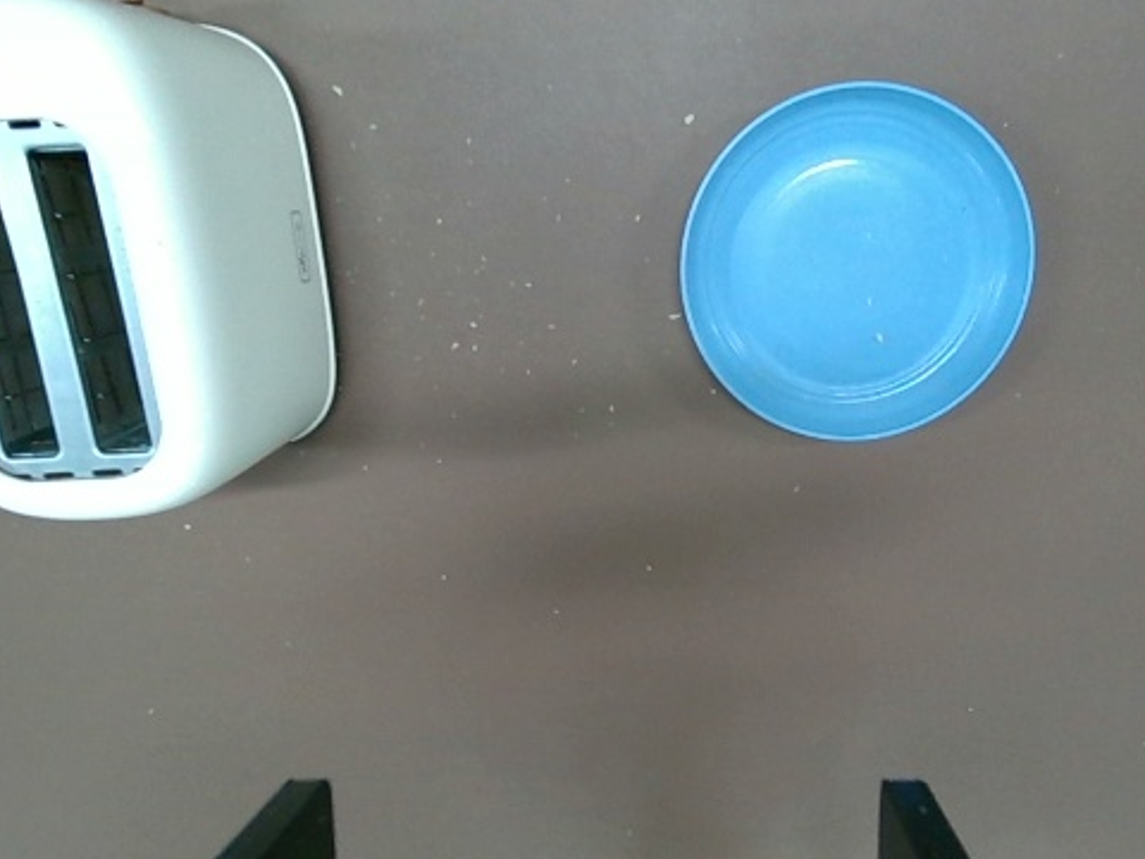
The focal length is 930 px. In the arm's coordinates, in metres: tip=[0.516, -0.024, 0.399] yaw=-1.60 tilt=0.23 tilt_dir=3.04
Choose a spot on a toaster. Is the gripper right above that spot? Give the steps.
Toaster: at (118, 318)
Spot straight below the gripper: (662, 340)
Gap right in the picture ≈ -0.244 m
Gap up in the picture ≈ 0.041 m
Picture right, in the arm's axes = (cos(yaw), sin(yaw)) = (cos(-1.60), sin(-1.60)) = (-0.029, -1.000)
Picture up, in the arm's axes = (-sin(yaw), cos(yaw)) = (1.000, -0.029)
Move = gap right × picture right + gap up × picture up = -0.244 × (-0.029, -1.000) + 0.041 × (1.000, -0.029) = (0.048, 0.243) m
New position = tip + move = (0.516, -0.024) + (0.048, 0.243) = (0.564, 0.219) m
Length of the move = √(0.048² + 0.243²) = 0.248 m
Lined up (within 0.02 m)? 0.248 ≥ 0.02, so no
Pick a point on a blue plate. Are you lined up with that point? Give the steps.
Blue plate: at (859, 249)
Spot straight below the gripper: (662, 340)
Gap right in the picture ≈ 0.116 m
Gap up in the picture ≈ 0.051 m
Picture right, in the arm's axes = (cos(yaw), sin(yaw)) = (cos(-1.60), sin(-1.60)) = (-0.029, -1.000)
Picture up, in the arm's axes = (-sin(yaw), cos(yaw)) = (1.000, -0.029)
Move = gap right × picture right + gap up × picture up = 0.116 × (-0.029, -1.000) + 0.051 × (1.000, -0.029) = (0.048, -0.117) m
New position = tip + move = (0.516, -0.024) + (0.048, -0.117) = (0.564, -0.141) m
Length of the move = √(0.048² + (-0.117)²) = 0.126 m
Lined up (within 0.02 m)? 0.126 ≥ 0.02, so no
